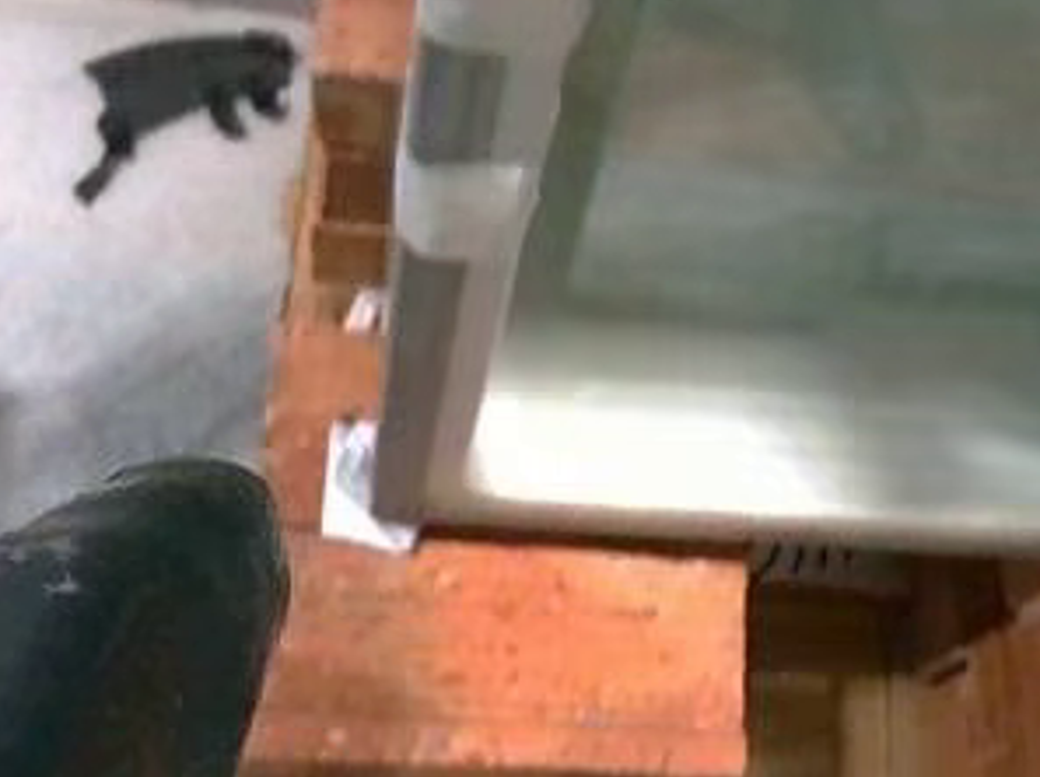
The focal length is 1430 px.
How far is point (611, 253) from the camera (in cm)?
54.6
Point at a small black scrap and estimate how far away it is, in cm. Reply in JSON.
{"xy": [152, 82], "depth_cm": 84.4}
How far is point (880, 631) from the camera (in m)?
0.804
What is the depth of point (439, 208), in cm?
35.1
